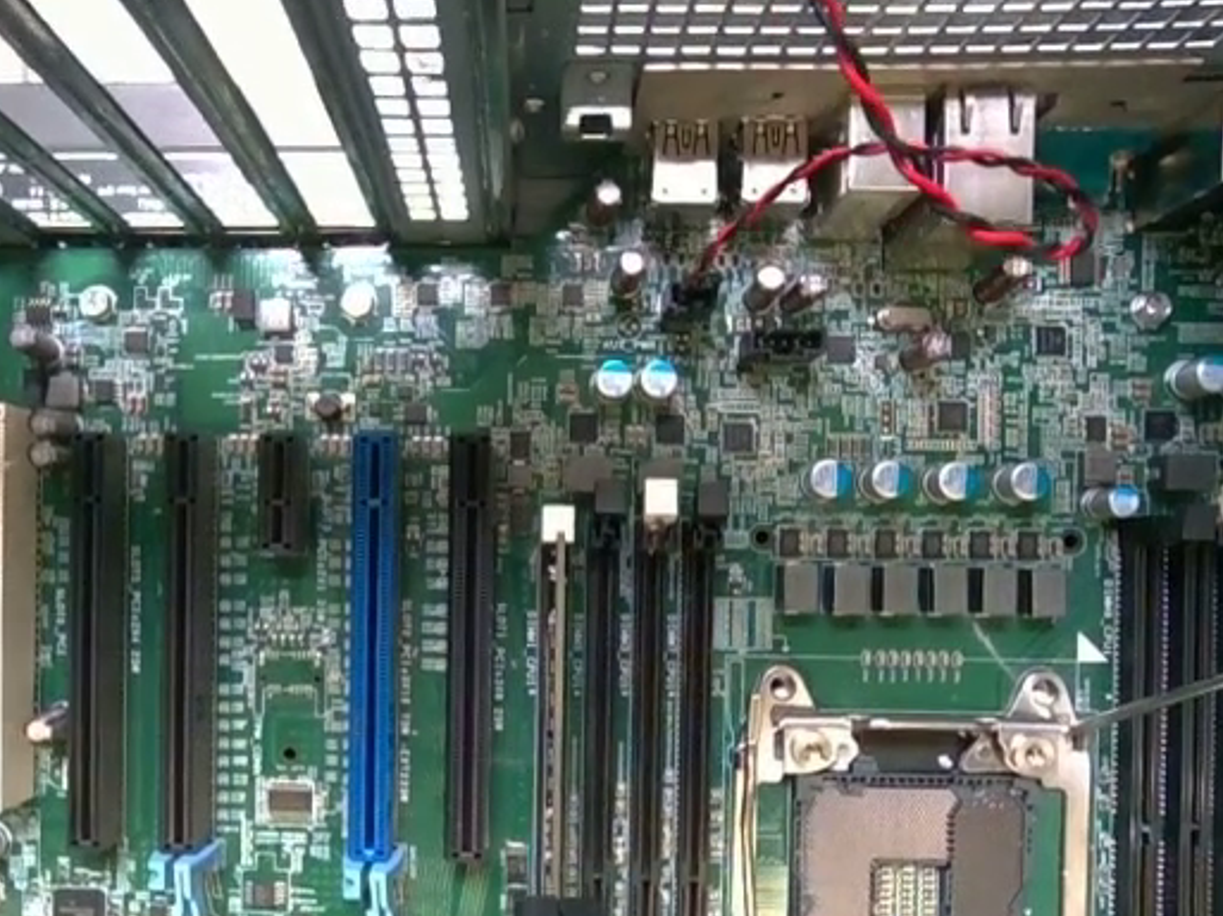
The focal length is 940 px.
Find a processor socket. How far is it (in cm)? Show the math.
Pixel: (919, 876)
Edges: (792, 876), (1088, 882)
Size in pixels = √((1088 − 792)² + (882 − 876)²) = 296 px
Physical size ≈ 6.4 cm
Distance = focal length × physical size / size in pixels = 940 × 6.4 / 296 = 20.3 cm
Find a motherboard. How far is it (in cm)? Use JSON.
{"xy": [323, 783], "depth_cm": 20.8}
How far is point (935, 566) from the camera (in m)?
0.197
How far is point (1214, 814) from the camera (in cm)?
20.0
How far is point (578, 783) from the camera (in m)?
0.203
